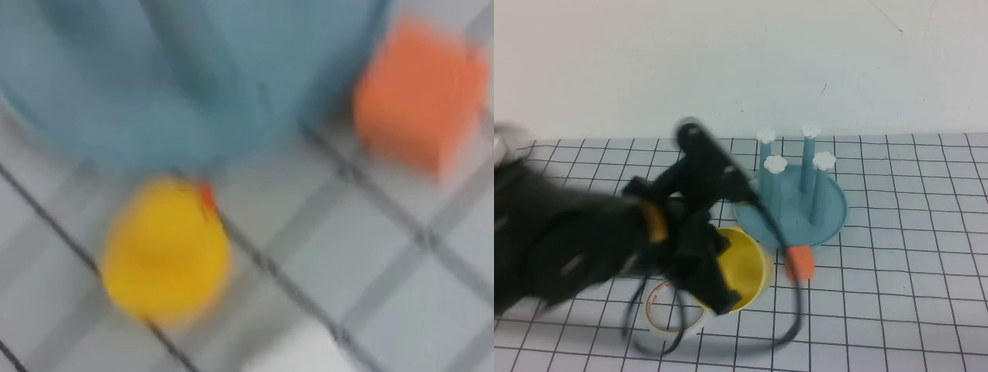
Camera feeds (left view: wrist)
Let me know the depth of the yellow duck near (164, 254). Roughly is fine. Estimated at 35 cm.
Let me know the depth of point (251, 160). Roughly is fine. Estimated at 38 cm.
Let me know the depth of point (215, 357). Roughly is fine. Estimated at 36 cm.
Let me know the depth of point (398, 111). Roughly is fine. Estimated at 34 cm.
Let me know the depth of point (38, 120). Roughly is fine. Estimated at 41 cm.
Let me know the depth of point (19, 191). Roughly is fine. Estimated at 40 cm.
